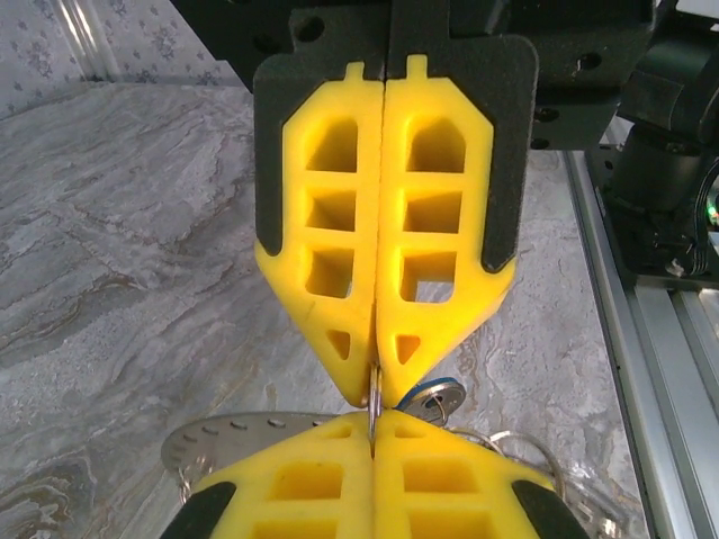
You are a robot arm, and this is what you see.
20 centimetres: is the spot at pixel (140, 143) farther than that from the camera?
yes
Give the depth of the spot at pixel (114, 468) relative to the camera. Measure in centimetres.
Close to 23.2 centimetres.
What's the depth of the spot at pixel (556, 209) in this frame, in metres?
About 0.381 metres.
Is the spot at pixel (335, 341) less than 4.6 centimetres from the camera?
no
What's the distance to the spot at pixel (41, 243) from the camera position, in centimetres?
Somewhere near 37.9 centimetres.
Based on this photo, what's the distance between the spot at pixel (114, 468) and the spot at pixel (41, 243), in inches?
Estimated: 9.5 inches.
